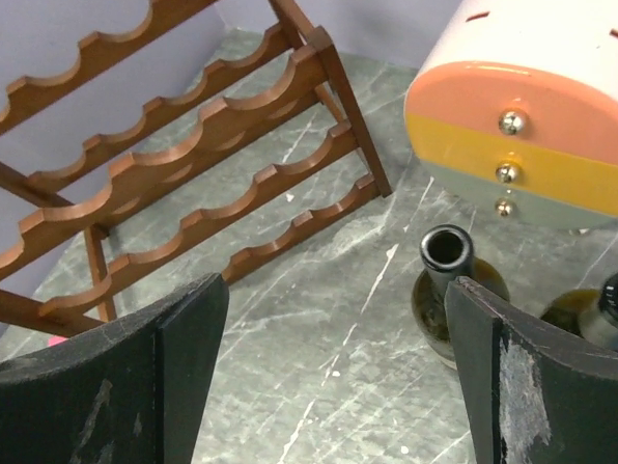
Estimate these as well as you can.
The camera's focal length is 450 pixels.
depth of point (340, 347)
54 centimeters from the camera.
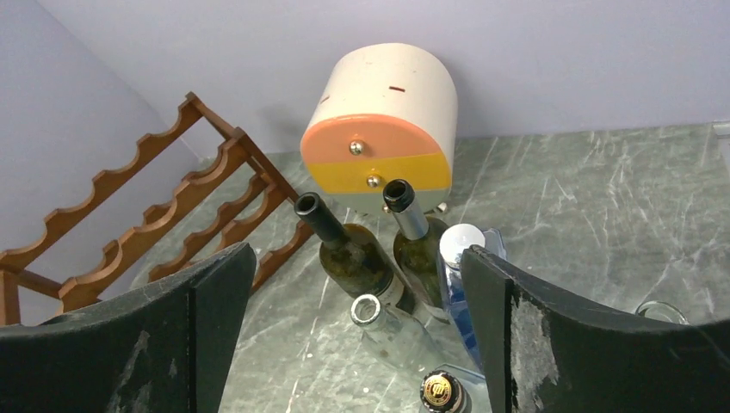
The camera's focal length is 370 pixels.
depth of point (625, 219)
55 centimeters from the camera.
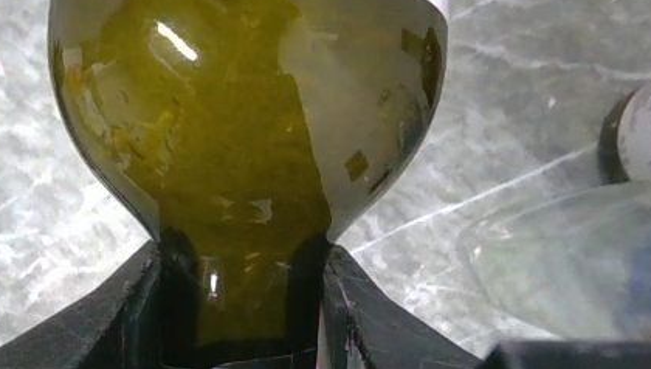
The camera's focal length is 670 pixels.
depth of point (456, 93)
41 centimeters from the camera.
